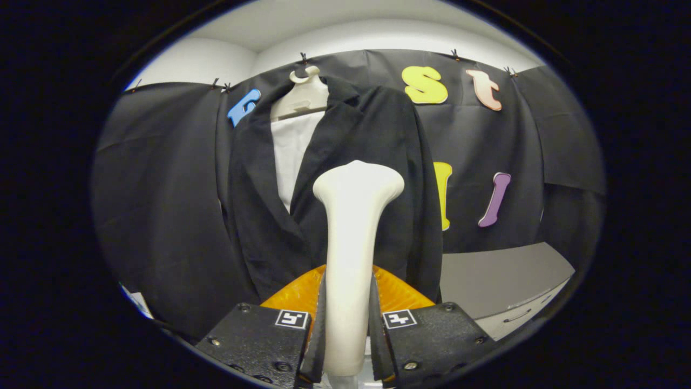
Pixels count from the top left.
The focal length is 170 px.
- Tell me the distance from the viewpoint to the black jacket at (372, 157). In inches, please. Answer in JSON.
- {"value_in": 9.7}
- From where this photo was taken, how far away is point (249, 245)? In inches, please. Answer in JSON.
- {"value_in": 11.8}
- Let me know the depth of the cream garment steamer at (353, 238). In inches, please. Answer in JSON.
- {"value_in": 4.8}
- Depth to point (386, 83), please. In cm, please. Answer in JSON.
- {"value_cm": 57.0}
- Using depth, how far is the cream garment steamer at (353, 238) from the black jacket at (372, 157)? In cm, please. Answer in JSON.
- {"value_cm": 16.1}
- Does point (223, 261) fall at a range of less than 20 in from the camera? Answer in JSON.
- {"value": false}
